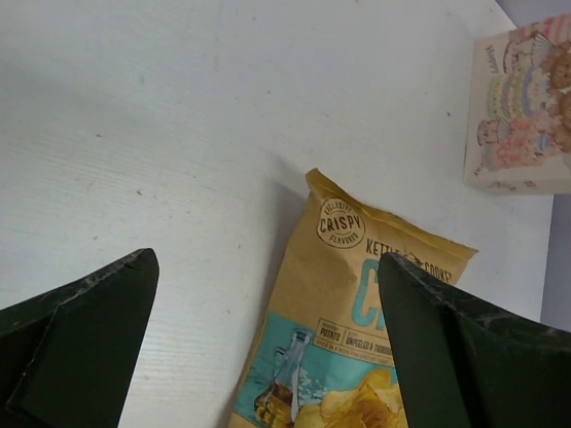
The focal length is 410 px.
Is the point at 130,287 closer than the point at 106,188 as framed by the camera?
Yes

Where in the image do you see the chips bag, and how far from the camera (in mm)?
[360, 355], 318 mm

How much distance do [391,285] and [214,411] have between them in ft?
0.848

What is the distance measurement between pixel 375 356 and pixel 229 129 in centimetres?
21.9

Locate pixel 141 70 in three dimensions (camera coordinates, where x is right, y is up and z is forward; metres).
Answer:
(-0.104, 0.103, 0.288)

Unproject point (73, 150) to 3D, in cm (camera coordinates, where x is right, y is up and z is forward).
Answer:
(-13.9, 4.1, 26.1)

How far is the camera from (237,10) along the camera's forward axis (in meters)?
0.336

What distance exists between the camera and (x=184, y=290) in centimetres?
31.2

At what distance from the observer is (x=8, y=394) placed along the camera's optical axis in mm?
70

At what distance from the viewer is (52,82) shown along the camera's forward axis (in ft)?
0.830

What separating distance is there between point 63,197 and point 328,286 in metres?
0.202

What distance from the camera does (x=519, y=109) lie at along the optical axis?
52.0cm

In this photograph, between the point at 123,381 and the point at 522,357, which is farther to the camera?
the point at 123,381

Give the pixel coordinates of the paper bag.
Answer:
[540,118]

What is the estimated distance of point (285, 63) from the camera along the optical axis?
0.369 meters

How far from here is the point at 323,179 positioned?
0.333 metres

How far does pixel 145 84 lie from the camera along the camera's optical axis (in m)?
0.290

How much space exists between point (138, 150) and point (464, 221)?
461 millimetres

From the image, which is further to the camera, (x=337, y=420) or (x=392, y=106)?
(x=392, y=106)
